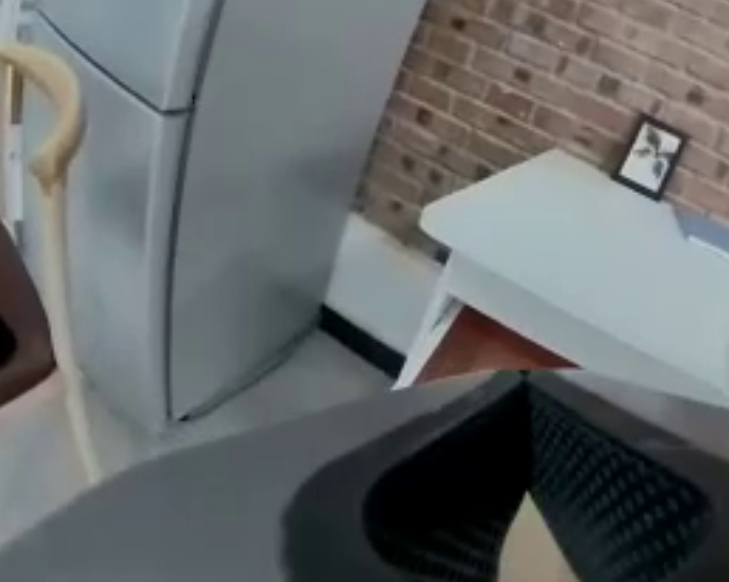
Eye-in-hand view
Input: Work out how far the spot at pixel <334, 275> is from the camera's viewpoint. A rough figure will do. Reply in plain English.
Output: The estimated depth of the spot at pixel <334, 275> from the camera is 47 inches.
Input: What is the depth value of the spot at pixel <552, 450>? A rough figure will do. Reply in plain English.
Output: The range from the camera to the spot at pixel <552, 450> is 4 inches.
Input: From where the camera sits, does the spot at pixel <433, 185> lie nearer than the spot at pixel <541, 12>?
Output: no
Input: Which is nearer in depth, the spot at pixel <269, 77> or the spot at pixel <408, 142>? Reply in plain English.
Output: Of the spot at pixel <269, 77> and the spot at pixel <408, 142>, the camera is closer to the spot at pixel <269, 77>.
